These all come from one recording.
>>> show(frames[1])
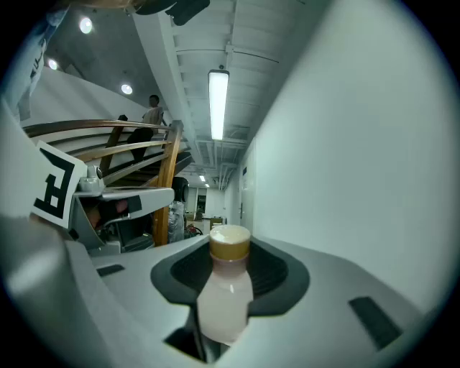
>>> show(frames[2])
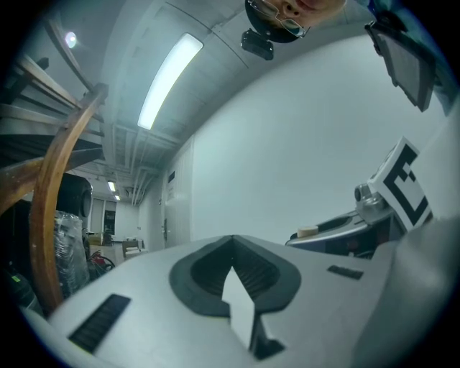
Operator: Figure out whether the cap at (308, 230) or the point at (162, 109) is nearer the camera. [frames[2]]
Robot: cap at (308, 230)
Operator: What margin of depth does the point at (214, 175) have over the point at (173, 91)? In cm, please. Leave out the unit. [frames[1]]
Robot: 215
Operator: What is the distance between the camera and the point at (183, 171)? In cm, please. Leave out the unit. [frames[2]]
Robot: 93
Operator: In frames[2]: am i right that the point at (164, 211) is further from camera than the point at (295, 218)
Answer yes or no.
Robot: Yes.
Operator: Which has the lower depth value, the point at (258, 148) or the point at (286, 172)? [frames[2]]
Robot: point at (286, 172)
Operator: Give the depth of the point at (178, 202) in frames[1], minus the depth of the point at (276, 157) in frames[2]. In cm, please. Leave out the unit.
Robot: 99
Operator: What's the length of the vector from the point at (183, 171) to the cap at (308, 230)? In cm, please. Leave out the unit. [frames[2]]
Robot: 99
